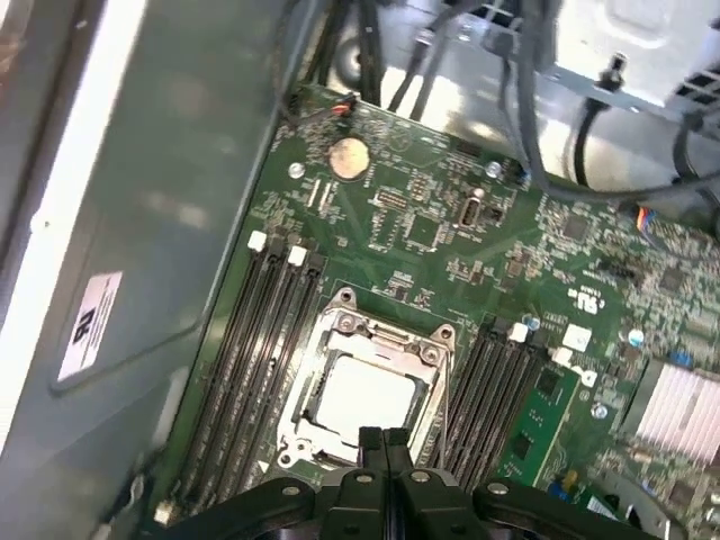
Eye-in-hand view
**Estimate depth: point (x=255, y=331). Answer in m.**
roughly 0.232 metres

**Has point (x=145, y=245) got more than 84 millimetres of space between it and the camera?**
yes

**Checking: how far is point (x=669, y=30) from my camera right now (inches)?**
roughly 5.7 inches

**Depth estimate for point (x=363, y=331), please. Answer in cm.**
roughly 23.1 centimetres

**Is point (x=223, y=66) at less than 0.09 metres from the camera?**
no

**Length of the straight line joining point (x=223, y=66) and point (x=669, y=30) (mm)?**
roughly 147 millimetres

